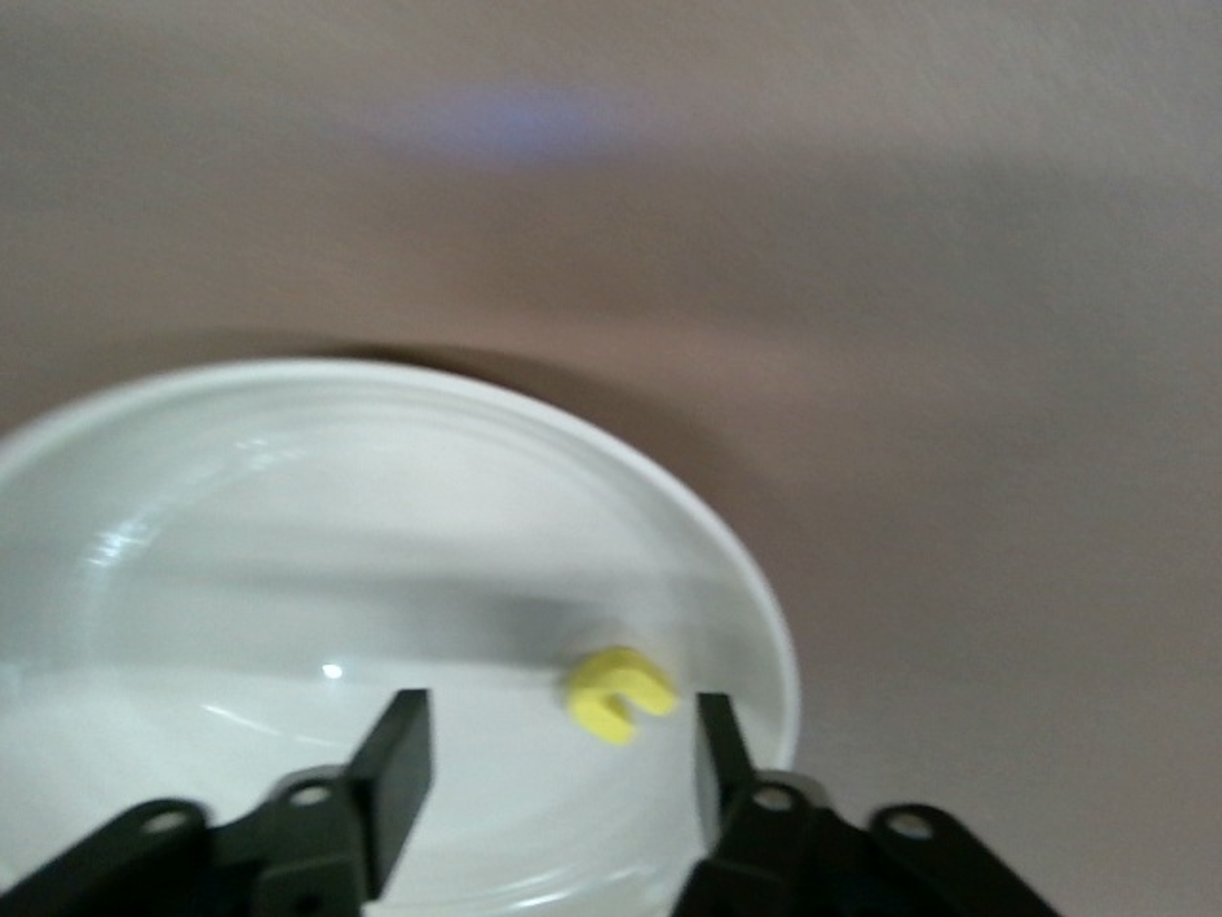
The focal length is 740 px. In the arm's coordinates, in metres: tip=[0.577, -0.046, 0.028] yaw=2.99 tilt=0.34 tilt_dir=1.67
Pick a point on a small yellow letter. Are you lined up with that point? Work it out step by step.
Small yellow letter: pixel (621, 694)
Spot straight below the gripper: (562, 648)
Offset right in the image ≈ 0.015 m
Offset up in the image ≈ -0.017 m
Image right, in the arm's axes = (cos(yaw), sin(yaw)) = (cos(2.99), sin(2.99)) = (-0.989, 0.151)
Image up, in the arm's axes = (-sin(yaw), cos(yaw)) = (-0.151, -0.989)
Move = offset right · image right + offset up · image up = 0.015 · (-0.989, 0.151) + (-0.017) · (-0.151, -0.989) = (-0.012, 0.019) m
New position = tip + move = (0.577, -0.046) + (-0.012, 0.019) = (0.565, -0.027) m
Distance to move = √((-0.012)² + 0.019²) = 0.022 m
Lined up (within 0.02 m)? 0.022 ≥ 0.02, so no
